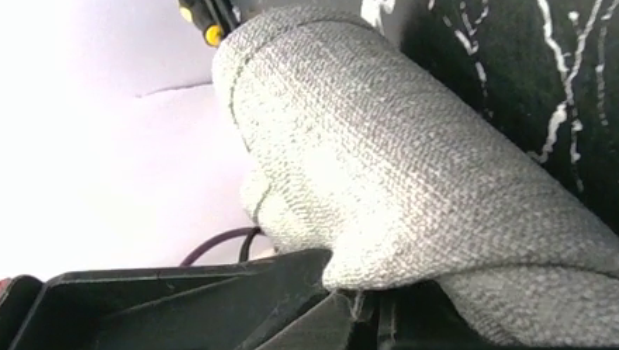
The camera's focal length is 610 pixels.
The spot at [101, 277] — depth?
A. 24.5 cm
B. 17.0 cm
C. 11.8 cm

B.

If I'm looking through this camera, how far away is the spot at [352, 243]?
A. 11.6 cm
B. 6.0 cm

A.

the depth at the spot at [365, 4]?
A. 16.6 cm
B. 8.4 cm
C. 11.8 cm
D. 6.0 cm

A.

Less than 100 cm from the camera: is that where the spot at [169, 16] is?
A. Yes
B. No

A.

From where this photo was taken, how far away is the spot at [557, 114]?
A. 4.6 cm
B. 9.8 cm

B.

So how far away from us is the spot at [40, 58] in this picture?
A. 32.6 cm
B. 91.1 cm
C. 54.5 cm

C.

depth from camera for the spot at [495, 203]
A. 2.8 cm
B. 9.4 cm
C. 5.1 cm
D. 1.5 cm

B.

